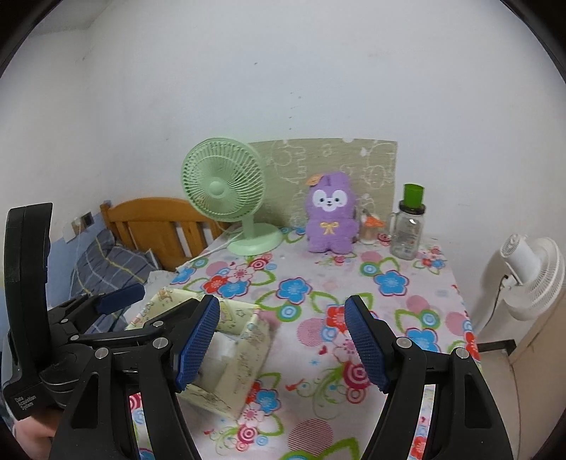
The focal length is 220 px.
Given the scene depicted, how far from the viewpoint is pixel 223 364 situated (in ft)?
0.79

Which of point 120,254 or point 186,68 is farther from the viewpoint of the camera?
point 120,254

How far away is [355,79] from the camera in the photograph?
0.44 meters

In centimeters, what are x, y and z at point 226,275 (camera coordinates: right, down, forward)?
(-13.7, 8.2, 53.1)

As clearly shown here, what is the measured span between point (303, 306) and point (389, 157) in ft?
1.50

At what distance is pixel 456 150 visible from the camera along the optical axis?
42.5cm

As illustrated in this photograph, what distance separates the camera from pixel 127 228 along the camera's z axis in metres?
1.03

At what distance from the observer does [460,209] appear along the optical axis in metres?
0.50

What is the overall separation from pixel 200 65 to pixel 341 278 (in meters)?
0.79

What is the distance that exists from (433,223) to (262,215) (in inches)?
22.39

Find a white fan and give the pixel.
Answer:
(531, 276)

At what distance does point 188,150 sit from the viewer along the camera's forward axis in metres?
0.70

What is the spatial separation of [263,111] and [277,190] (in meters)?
0.25

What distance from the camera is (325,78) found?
18.04 inches

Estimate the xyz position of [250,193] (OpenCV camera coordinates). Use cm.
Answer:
(-6.8, -11.0, 48.1)

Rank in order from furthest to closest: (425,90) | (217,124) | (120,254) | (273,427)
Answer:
(120,254) → (217,124) → (425,90) → (273,427)

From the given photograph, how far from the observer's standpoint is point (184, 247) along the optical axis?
95.3cm
